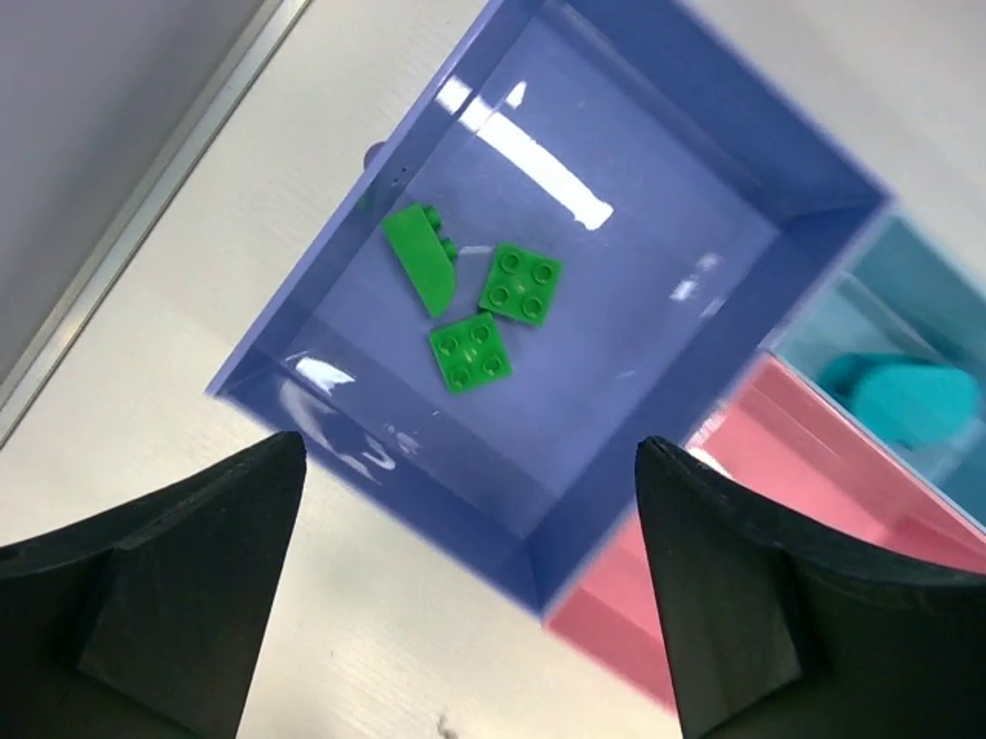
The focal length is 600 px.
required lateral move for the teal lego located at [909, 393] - right
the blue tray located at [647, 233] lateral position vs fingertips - 8.4 centimeters right
